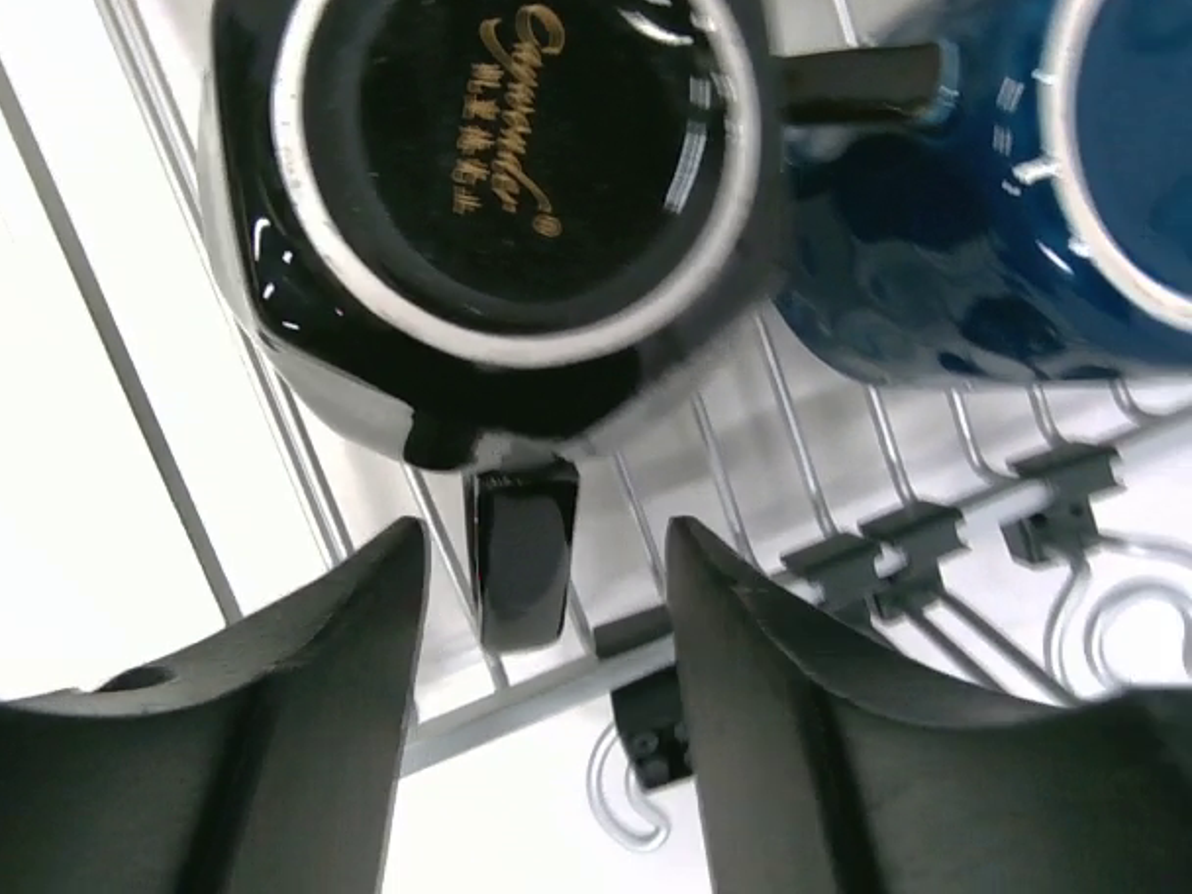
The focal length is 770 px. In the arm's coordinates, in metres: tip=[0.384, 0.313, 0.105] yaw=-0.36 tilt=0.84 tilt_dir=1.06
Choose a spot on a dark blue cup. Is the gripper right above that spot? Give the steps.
Dark blue cup: at (1002, 238)
Spot straight below the gripper: (545, 534)
Gap right in the picture: about 0.066 m
Gap up in the picture: about 0.053 m
Picture right, in the arm's axes = (cos(yaw), sin(yaw)) = (cos(-0.36), sin(-0.36)) = (0.936, -0.352)
Picture up, in the arm's axes = (-sin(yaw), cos(yaw)) = (0.352, 0.936)
Move = gap right * picture right + gap up * picture up = 0.066 * (0.936, -0.352) + 0.053 * (0.352, 0.936) = (0.080, 0.026) m
New position = tip + move = (0.384, 0.313) + (0.080, 0.026) = (0.464, 0.339) m
Length of the move = sqrt(0.080^2 + 0.026^2) = 0.084 m
Lined up (within 0.02 m)? 0.084 >= 0.02, so no
